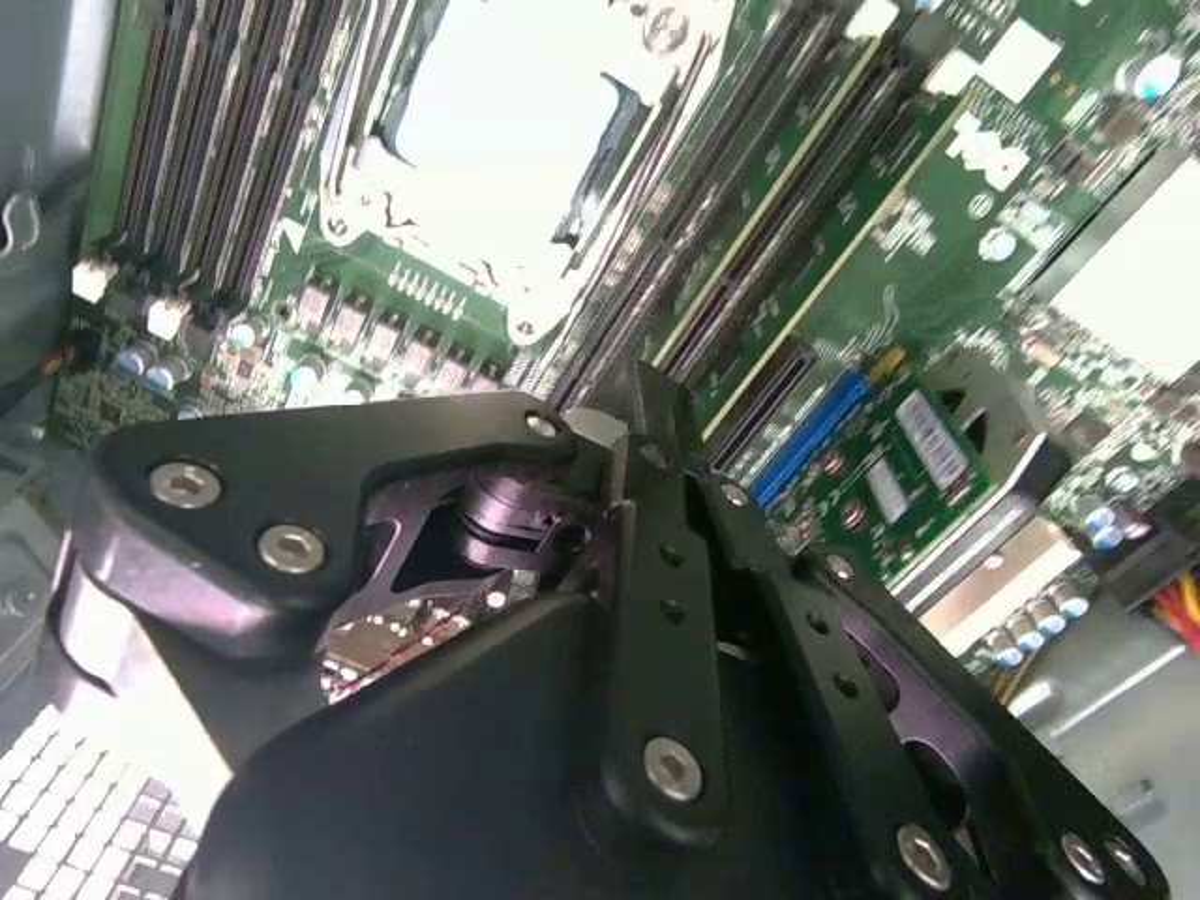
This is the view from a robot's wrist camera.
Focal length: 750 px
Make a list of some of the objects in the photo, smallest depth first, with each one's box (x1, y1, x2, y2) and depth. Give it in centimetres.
- cylindrical capacitor: [1116, 52, 1183, 101], 15.8 cm
- small green circuit board: [769, 368, 992, 583], 17.0 cm
- green computer motherboard: [51, 0, 1200, 581], 18.0 cm
- blue connector slot: [752, 371, 872, 508], 20.3 cm
- cylindrical capacitor: [227, 315, 268, 351], 20.7 cm
- cylindrical capacitor: [112, 341, 158, 379], 21.3 cm
- cylindrical capacitor: [289, 354, 326, 392], 21.4 cm
- cylindrical capacitor: [144, 356, 191, 392], 21.5 cm
- cylindrical capacitor: [1112, 502, 1153, 540], 21.6 cm
- cylindrical capacitor: [343, 379, 373, 405], 21.8 cm
- cylindrical capacitor: [1046, 581, 1089, 619], 23.8 cm
- cylindrical capacitor: [1026, 596, 1067, 638], 24.3 cm
- cylindrical capacitor: [1007, 613, 1046, 652], 24.6 cm
- cylindrical capacitor: [984, 630, 1026, 668], 25.4 cm

